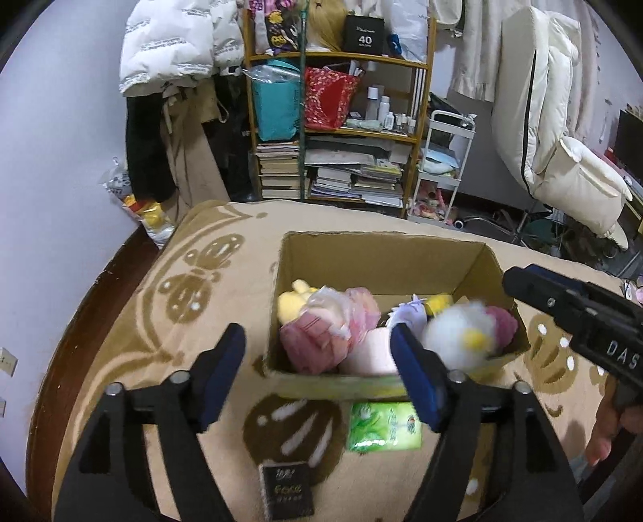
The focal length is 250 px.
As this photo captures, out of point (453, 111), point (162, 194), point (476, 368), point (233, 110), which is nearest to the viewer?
point (476, 368)

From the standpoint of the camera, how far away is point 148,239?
1.070m

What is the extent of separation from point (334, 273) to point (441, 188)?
1272 mm

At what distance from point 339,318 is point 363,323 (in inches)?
1.36

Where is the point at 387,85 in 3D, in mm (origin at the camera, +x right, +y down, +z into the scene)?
(324, -829, 917)

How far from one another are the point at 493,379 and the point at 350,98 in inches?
38.67

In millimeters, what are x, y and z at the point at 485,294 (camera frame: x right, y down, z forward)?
(205, 40, 252)

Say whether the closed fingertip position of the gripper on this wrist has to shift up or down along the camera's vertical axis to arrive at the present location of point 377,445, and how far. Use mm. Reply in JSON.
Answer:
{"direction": "down", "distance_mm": 142}

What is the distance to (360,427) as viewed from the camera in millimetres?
200

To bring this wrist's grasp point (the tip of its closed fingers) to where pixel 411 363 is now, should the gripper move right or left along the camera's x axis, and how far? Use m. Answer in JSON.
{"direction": "right", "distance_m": 0.037}

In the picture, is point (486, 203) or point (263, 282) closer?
point (263, 282)

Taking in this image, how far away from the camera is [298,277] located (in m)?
0.303

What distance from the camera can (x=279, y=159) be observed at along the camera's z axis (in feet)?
3.131

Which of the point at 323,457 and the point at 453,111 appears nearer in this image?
the point at 323,457

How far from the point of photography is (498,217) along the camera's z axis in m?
1.162

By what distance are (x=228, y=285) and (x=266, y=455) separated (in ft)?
0.785

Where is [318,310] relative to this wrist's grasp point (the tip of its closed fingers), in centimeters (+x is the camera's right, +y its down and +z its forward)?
(0.1, 0.3, 6.5)

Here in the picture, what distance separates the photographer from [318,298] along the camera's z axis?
0.653ft

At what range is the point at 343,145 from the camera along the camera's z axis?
98.7cm

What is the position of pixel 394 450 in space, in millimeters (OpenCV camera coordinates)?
(82, 203, 201)

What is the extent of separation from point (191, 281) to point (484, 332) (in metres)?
0.396

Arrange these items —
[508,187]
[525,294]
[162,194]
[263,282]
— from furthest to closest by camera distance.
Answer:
1. [508,187]
2. [162,194]
3. [263,282]
4. [525,294]

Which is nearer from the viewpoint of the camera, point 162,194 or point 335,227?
point 335,227

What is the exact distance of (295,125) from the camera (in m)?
0.853

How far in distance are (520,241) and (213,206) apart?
4.251 feet

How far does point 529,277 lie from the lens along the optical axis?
10.8 centimetres

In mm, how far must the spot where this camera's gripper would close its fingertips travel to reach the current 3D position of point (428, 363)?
65
